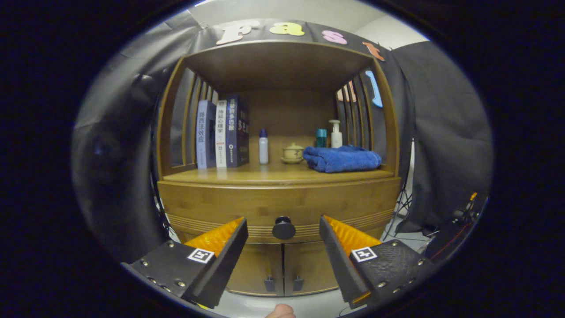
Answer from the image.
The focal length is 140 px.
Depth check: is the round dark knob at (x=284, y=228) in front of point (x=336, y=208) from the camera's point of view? Yes.
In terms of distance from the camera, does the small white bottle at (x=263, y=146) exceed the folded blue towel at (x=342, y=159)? Yes.
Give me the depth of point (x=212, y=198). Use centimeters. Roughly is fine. 23 cm.
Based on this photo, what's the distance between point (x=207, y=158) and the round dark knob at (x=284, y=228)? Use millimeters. 338 mm.
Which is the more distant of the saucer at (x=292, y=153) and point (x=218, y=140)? The saucer at (x=292, y=153).
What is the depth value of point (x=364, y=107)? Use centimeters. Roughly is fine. 39 cm.
